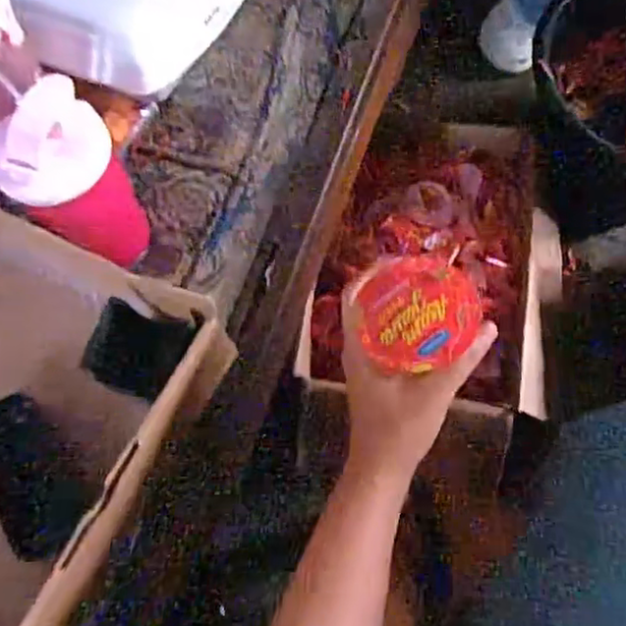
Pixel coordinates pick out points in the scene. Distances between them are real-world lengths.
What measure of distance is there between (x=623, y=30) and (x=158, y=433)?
733mm

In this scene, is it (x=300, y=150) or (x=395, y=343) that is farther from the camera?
(x=300, y=150)

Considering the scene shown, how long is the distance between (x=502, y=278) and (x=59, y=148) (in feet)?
1.601

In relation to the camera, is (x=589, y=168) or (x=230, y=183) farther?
(x=589, y=168)

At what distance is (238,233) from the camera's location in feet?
1.838

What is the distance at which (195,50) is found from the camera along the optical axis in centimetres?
54.1

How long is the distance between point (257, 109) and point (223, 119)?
0.032 m

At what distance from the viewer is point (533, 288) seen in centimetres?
72.4

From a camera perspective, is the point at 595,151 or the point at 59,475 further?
the point at 595,151

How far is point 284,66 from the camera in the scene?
58.0cm

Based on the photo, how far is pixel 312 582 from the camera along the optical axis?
13.82 inches

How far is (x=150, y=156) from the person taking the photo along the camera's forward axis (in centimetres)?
57.4

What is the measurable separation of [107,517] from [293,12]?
1.449ft

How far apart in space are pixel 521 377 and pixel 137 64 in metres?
0.485

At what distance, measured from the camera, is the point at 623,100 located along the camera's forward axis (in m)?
0.804

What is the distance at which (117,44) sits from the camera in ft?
1.729

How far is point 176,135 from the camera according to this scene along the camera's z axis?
57.7 cm

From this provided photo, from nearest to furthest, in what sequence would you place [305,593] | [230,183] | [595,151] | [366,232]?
[305,593]
[230,183]
[366,232]
[595,151]

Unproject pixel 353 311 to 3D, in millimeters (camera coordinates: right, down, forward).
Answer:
(25, -3, 386)

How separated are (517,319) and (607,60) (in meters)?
0.368

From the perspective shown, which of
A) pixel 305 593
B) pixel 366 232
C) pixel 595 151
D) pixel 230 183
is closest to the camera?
pixel 305 593

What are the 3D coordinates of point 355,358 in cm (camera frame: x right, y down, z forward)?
(2.6, 2.4, 38.0)

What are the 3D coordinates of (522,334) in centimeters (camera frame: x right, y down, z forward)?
(23.2, 2.1, 70.7)
